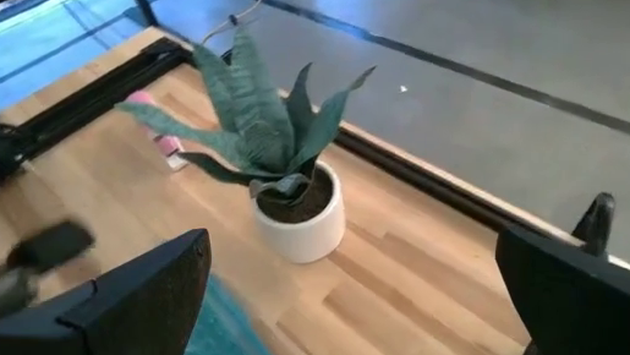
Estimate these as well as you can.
- the spot at pixel column 263, row 22/the spot at pixel column 34, row 11 farther from lens: the spot at pixel column 34, row 11
- the spot at pixel column 606, row 28 observed depth: 228cm
- extra camera distance the spot at pixel column 379, row 28 compared to the spot at pixel column 494, row 60: 41cm
